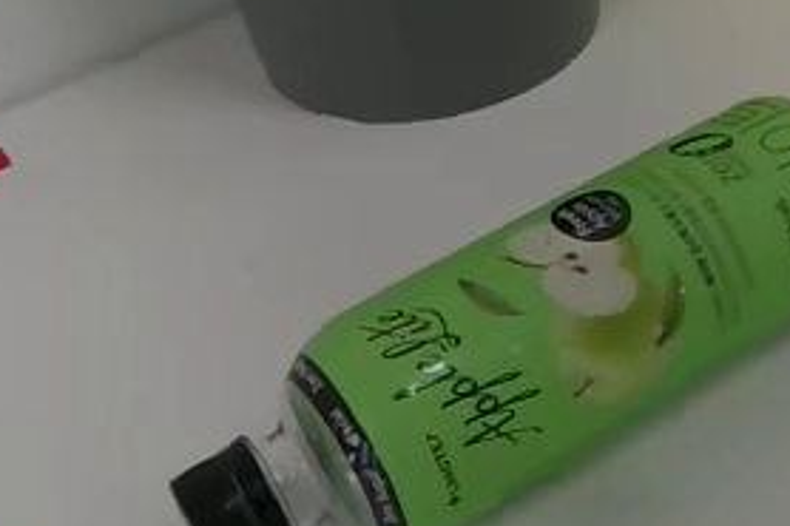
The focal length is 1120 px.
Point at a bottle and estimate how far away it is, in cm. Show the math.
Pixel: (464, 388)
Opposite edges: (467, 249), (584, 454)
Span in the image = sqrt((584 - 467)^2 + (454 - 249)^2) = 236 px
True span ≈ 6.2 cm
Distance from the camera = focal length * true span / span in the image = 1120 * 6.2 / 236 = 29.4 cm
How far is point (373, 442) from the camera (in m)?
0.264
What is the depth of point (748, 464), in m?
0.303
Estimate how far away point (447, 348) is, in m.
0.272
